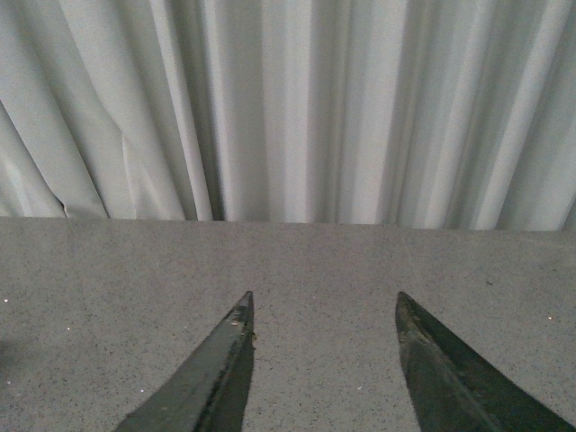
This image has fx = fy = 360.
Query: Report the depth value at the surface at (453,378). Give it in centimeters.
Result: 7.0
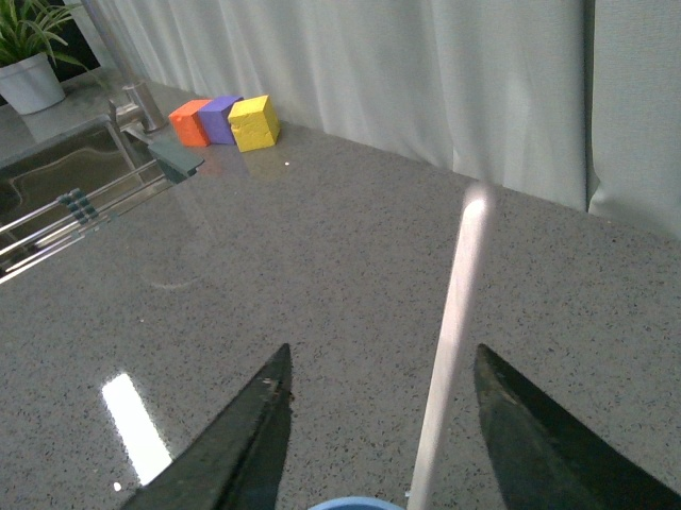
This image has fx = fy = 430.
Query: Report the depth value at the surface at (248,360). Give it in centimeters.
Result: 36.5
